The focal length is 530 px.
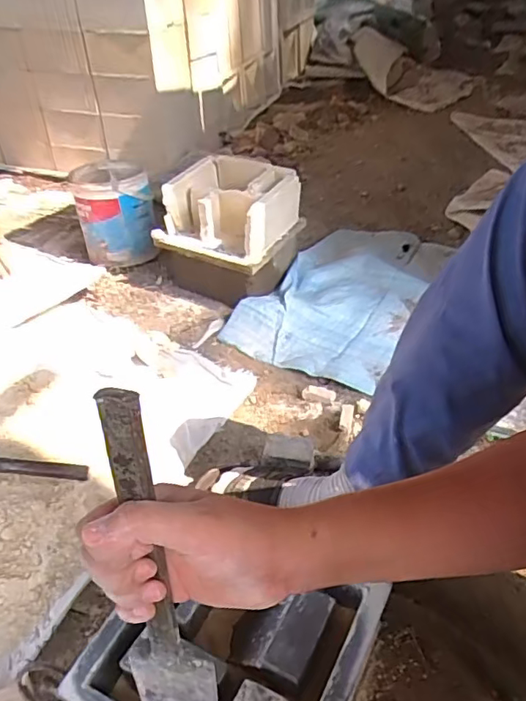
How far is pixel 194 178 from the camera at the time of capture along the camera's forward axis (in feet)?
3.89

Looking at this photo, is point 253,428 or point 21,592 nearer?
point 21,592

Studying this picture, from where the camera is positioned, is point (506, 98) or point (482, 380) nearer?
point (482, 380)

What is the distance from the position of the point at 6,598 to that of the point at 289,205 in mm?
884

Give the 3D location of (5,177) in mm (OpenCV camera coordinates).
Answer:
(-772, -503, 1727)

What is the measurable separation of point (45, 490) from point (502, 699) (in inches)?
25.76

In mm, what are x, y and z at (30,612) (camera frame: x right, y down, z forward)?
(-287, 324, 617)

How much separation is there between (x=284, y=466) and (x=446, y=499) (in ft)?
1.48

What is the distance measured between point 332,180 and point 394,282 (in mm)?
611

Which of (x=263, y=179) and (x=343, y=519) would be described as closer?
(x=343, y=519)

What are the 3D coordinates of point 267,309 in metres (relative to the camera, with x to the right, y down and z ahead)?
(0.011, -0.074, 1.106)

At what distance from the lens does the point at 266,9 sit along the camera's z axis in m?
2.54

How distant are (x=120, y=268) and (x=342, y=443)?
0.73 metres

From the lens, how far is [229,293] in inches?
45.36

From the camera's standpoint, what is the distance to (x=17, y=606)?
0.62 m

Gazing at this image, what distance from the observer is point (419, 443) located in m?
0.55

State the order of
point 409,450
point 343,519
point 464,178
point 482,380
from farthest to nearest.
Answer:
point 464,178, point 409,450, point 482,380, point 343,519

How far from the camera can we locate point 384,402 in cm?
57.7

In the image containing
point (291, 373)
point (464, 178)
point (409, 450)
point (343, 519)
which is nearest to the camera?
point (343, 519)

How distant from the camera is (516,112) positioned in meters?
2.36

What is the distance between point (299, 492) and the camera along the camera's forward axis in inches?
25.46

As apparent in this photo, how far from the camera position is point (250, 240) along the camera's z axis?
3.603 ft

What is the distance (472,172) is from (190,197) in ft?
3.37
